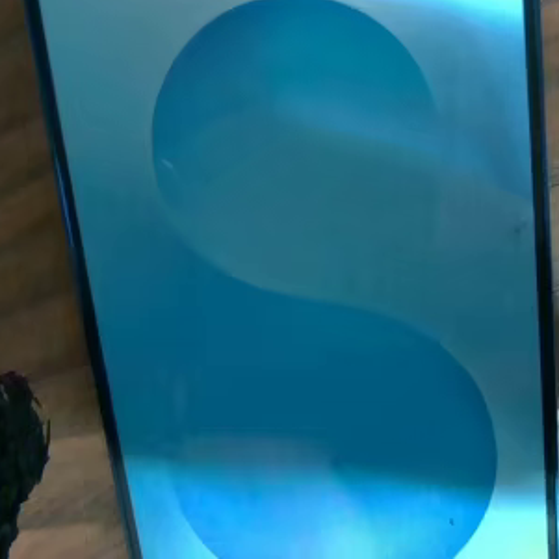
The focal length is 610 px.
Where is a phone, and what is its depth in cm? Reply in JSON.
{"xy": [286, 32], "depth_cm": 9.0}
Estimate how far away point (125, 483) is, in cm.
10.3
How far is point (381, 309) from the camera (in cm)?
9.7
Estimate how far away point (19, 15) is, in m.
0.098
